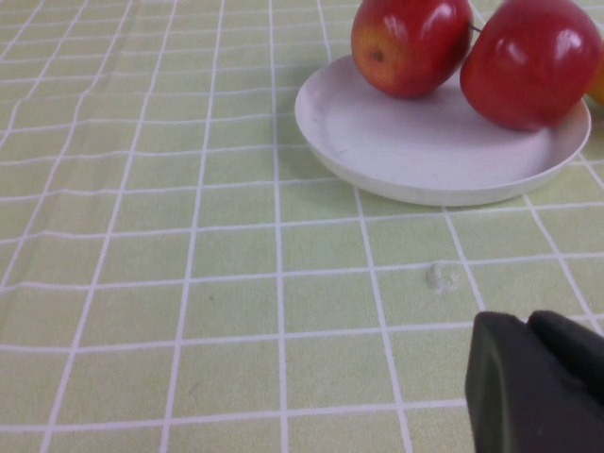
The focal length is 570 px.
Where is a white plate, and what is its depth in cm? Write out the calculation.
Pixel: (427, 151)
Endpoints: (295, 116), (573, 158)
Apparent span = sqrt((573 - 295)^2 + (158 - 116)^2) = 281 px
Physical span ≈ 16.9 cm
Depth = focal length * physical span / apparent span = 570 * 16.9 / 281 = 34.3 cm
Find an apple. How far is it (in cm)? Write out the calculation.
Pixel: (529, 66)
Endpoints: (482, 32), (585, 92)
Apparent span = sqrt((585 - 482)^2 + (92 - 32)^2) = 119 px
Physical span ≈ 7.0 cm
Depth = focal length * physical span / apparent span = 570 * 7.0 / 119 = 33.5 cm
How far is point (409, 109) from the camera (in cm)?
40.6
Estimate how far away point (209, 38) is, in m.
0.520
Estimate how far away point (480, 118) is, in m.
0.390
